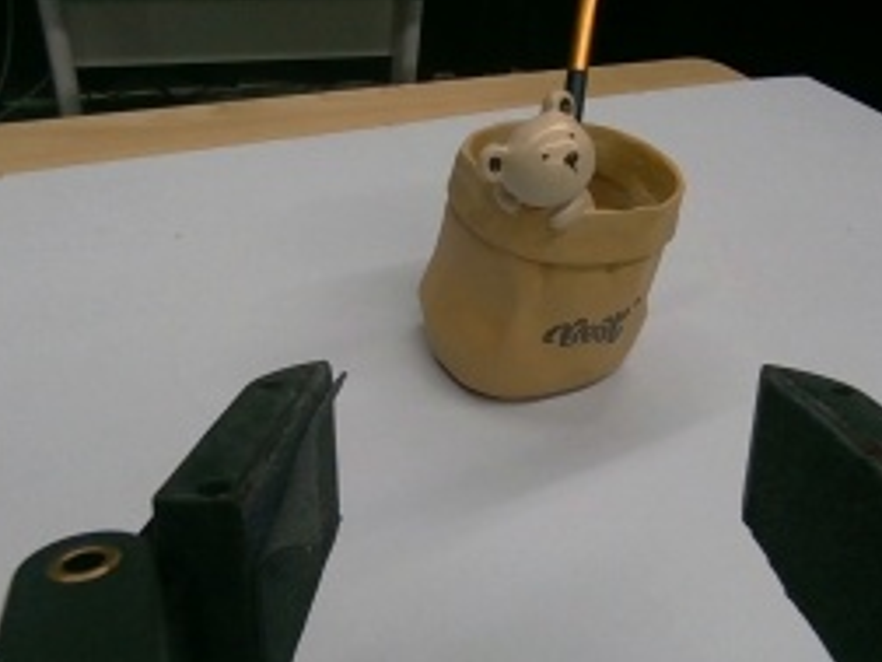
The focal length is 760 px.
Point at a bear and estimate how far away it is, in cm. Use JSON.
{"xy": [540, 159], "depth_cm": 21.2}
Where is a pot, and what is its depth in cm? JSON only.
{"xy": [551, 281], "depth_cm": 24.4}
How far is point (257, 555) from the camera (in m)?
0.073
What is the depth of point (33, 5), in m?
1.411
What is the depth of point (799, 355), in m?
0.328
